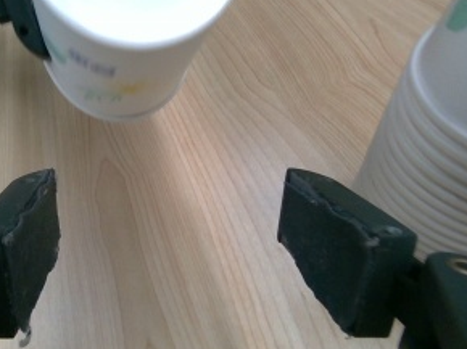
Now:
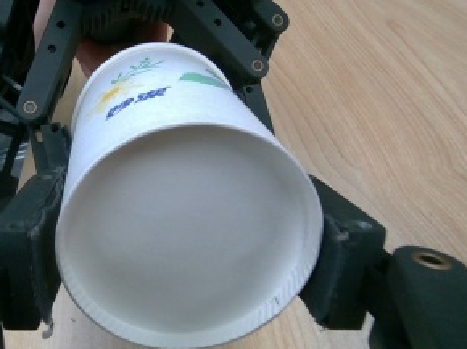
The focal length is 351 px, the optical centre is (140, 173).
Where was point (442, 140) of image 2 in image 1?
[338, 57]
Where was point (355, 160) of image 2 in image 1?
[270, 83]
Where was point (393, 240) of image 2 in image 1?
[304, 143]
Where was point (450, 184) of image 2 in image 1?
[345, 91]
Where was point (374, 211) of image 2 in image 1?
[287, 123]
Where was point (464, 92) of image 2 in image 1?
[354, 15]
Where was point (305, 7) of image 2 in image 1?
out of view
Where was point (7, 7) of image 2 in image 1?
out of view
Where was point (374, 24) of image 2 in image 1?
out of view
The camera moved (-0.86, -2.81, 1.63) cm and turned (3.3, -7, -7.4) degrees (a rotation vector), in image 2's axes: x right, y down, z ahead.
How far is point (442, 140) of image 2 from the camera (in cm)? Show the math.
Same point in image 1: (338, 57)
Lens distortion: small
Without the rotation = (338, 57) rotated by (-3.3, 7, 7.4) degrees = (409, 101)
Parallax in y = 101 − 140 = -39 px
Pixels from centre = 101 − 173 = -72 px
Depth = (focal length × move down − pixels from centre × move ahead) / parallax = (351 × (-2.81) − (-72) × 1.63) / (-39) = (-986.31 − (-117.36)) / (-39) = -868.95 / (-39) = 22.3 cm
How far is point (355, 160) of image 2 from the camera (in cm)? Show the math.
Same point in image 1: (270, 83)
Lens distortion: small
Without the rotation = (270, 83) rotated by (-3.3, 7, 7.4) degrees = (329, 121)
Parallax in y = 121 − 160 = -39 px
Pixels from centre = 121 − 173 = -52 px
Depth = (focal length × move down − pixels from centre × move ahead) / parallax = (351 × (-2.81) − (-52) × 1.63) / (-39) = (-986.31 − (-84.76)) / (-39) = -901.55 / (-39) = 23.1 cm
